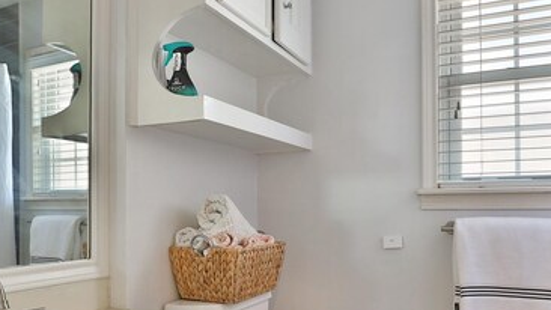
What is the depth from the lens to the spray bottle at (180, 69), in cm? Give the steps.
Edges: (177, 41), (181, 95)
Physical span parallel to the image plane ≈ 17.1 cm
Apparent span = √((181 - 177)² + (95 - 41)²) = 54 px
Focal length ≈ 460 px
Distance = focal length × physical span / apparent span = 460 × 17.1 / 54 = 145.7 cm
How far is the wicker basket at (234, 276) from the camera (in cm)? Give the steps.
Edges: (170, 270), (283, 265)
Physical span parallel to the image plane ≈ 36.9 cm
Apparent span = √((283 - 170)² + (270 - 265)²) = 113 px
Distance = focal length × physical span / apparent span = 460 × 36.9 / 113 = 150.2 cm
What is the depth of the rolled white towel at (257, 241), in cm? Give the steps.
Edges: (238, 243), (276, 239)
Physical span parallel to the image plane ≈ 13.2 cm
Apparent span = √((276 - 238)² + (243 - 239)²) = 38 px
Distance = focal length × physical span / apparent span = 460 × 13.2 / 38 = 159.8 cm
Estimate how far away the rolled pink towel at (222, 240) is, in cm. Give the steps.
Edges: (210, 242), (239, 238)
Physical span parallel to the image plane ≈ 9.6 cm
Apparent span = √((239 - 210)² + (242 - 238)²) = 29 px
Distance = focal length × physical span / apparent span = 460 × 9.6 / 29 = 152.3 cm
